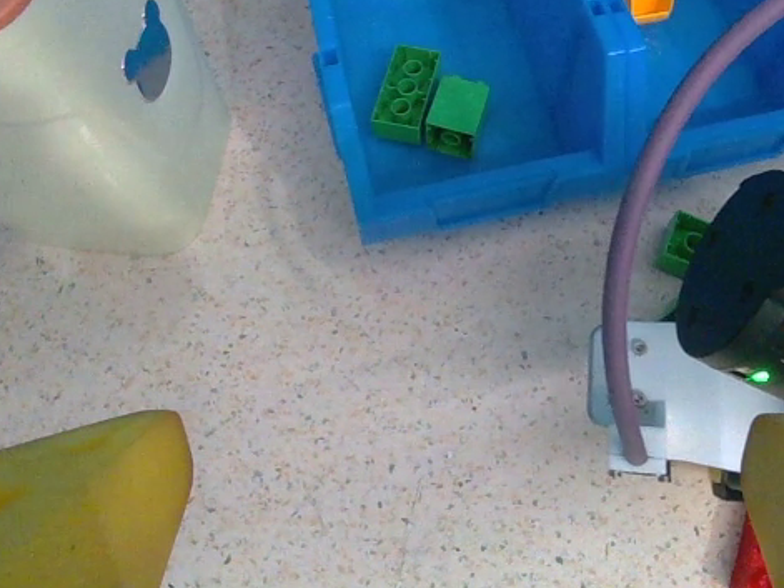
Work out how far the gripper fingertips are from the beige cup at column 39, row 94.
approx. 23.6 centimeters
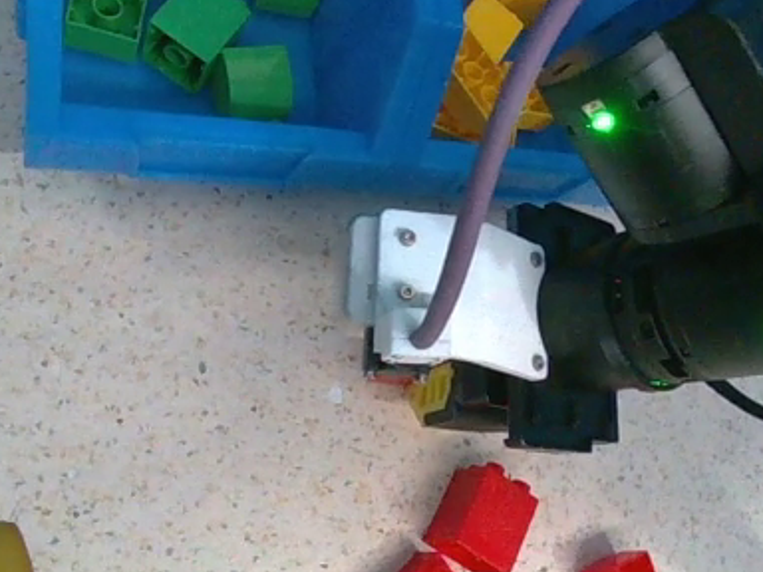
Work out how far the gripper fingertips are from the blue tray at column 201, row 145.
approx. 25.5 centimeters
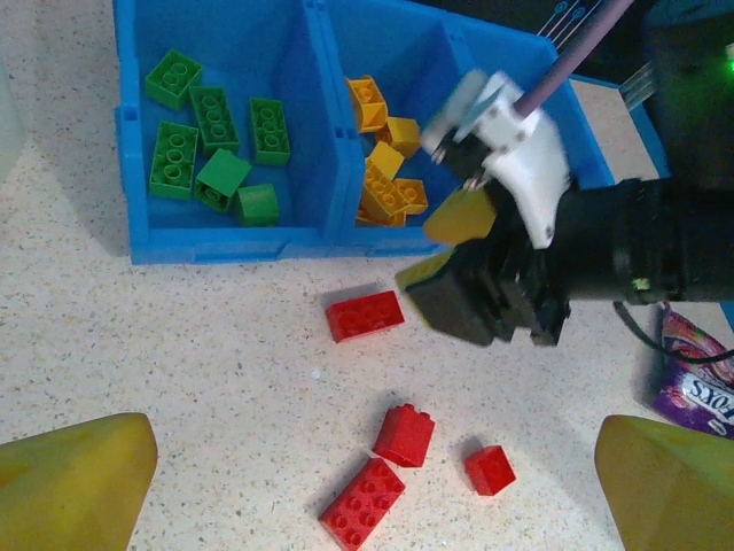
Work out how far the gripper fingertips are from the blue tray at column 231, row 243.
approx. 26.9 centimeters
